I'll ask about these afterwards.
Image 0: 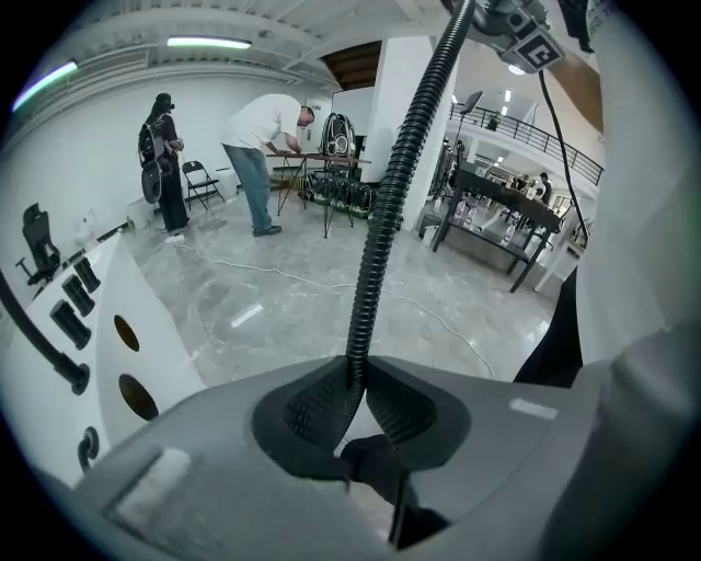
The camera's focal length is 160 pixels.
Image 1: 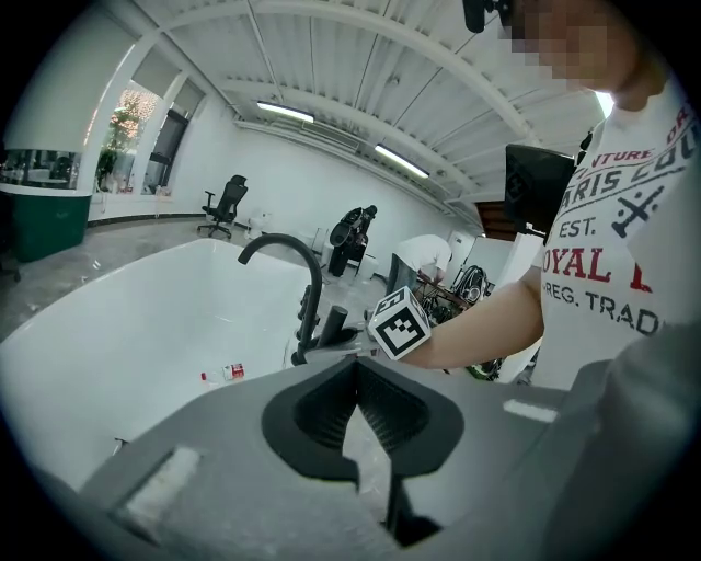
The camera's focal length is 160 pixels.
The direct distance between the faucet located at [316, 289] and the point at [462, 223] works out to 5643 mm.
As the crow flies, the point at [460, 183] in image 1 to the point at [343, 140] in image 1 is 2541 mm.
